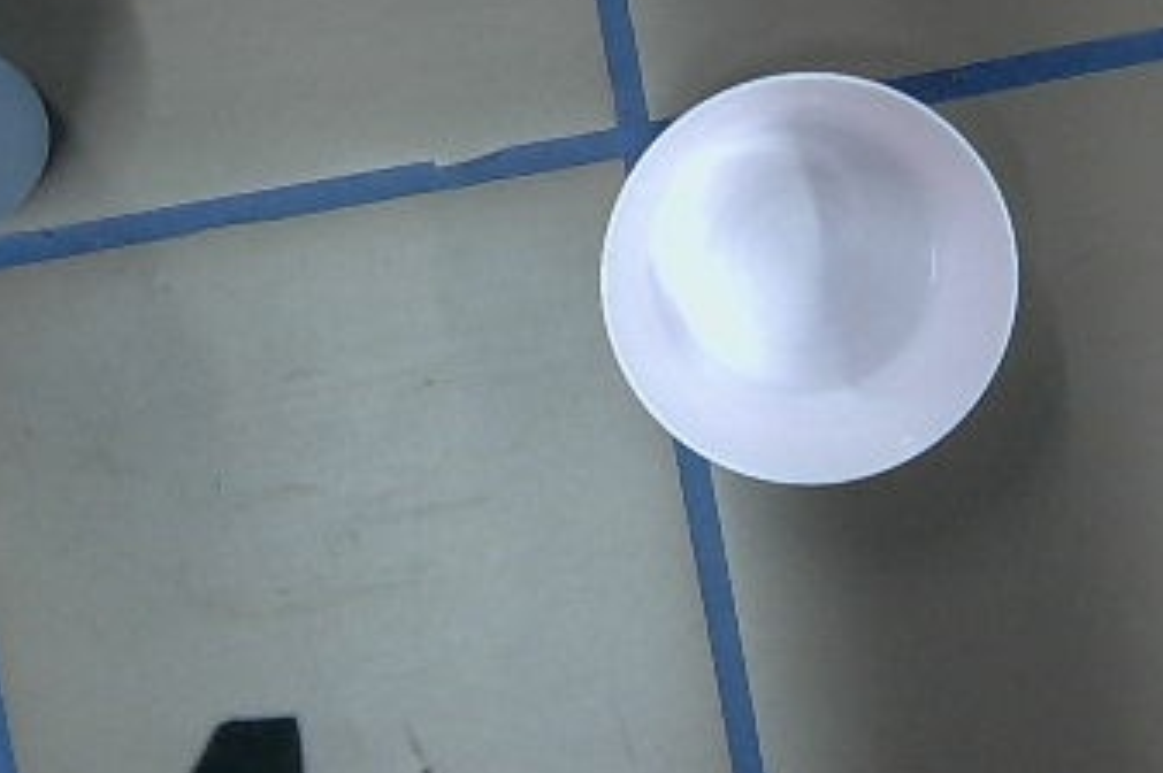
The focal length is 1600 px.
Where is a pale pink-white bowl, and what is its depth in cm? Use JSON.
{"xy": [812, 270], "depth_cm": 50.2}
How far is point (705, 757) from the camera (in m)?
0.518
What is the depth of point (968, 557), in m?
0.510
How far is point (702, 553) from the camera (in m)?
0.512
